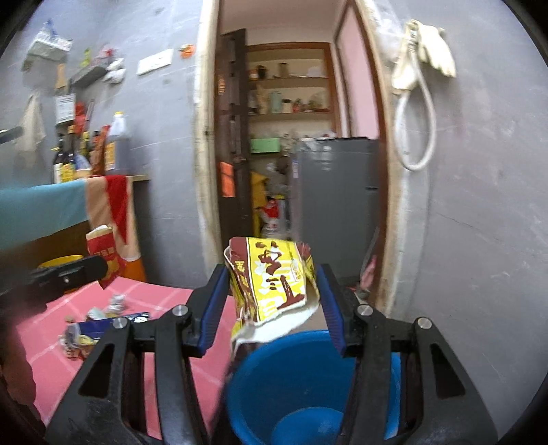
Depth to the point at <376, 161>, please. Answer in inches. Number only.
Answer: 39.0
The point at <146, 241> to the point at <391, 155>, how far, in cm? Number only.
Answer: 101.1
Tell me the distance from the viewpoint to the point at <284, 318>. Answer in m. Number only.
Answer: 0.092
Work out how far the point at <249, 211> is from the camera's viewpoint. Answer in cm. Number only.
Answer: 154.5
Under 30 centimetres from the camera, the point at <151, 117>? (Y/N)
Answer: N.
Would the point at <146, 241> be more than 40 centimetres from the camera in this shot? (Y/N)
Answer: Y.
